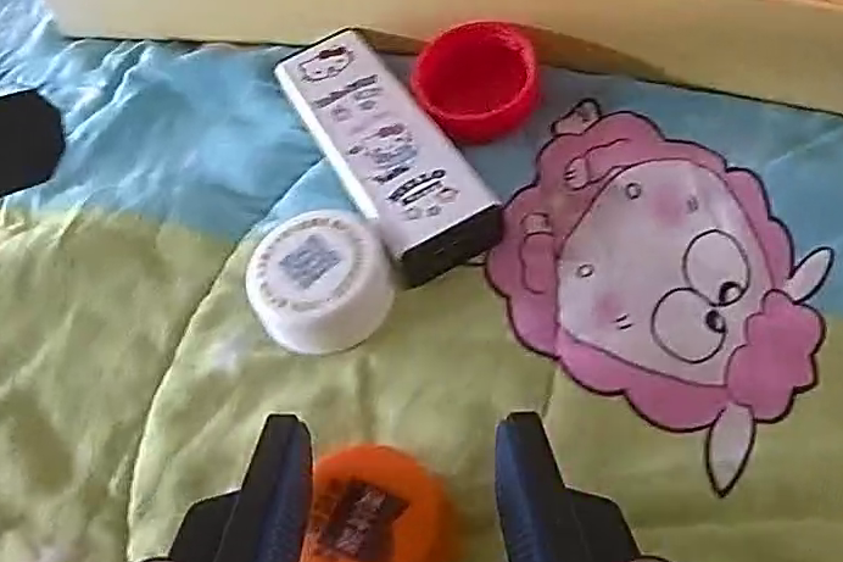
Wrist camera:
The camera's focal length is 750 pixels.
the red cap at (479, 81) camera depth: 19cm
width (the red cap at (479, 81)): 3cm
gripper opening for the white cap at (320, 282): 3cm
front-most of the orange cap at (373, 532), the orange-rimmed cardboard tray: the orange cap
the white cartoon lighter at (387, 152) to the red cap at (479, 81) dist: 3cm
